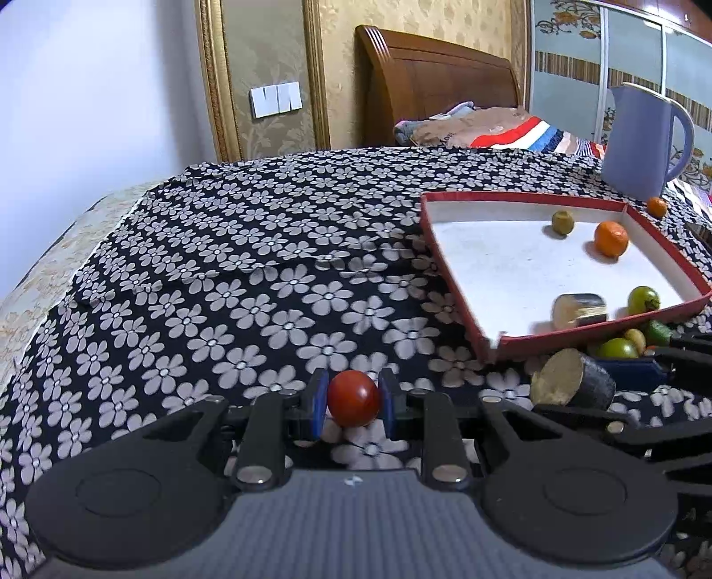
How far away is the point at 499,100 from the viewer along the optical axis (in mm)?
1794

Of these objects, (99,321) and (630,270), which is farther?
(630,270)

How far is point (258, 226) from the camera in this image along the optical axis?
14.77 inches

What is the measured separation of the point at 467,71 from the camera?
57.40 inches

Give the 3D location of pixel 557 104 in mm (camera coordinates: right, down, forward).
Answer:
(2131, -1992, 2534)

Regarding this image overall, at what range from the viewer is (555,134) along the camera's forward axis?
63.16 inches

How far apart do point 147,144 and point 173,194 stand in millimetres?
390

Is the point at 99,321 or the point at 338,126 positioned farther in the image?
the point at 338,126

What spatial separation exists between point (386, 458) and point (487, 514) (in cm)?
11.8

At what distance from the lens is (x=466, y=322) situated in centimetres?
21.1

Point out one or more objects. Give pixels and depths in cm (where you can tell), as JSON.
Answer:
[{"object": "red tray", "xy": [449, 249]}, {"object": "flowered cloth", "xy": [231, 276], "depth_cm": 29.4}]

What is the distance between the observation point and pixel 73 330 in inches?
9.55

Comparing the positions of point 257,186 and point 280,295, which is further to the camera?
point 257,186

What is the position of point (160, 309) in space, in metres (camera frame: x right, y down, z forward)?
(-0.172, 0.012, 0.264)

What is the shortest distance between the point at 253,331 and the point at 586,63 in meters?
3.828

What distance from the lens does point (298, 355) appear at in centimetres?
22.2

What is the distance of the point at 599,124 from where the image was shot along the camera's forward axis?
236.6cm

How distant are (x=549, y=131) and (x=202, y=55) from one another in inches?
72.70
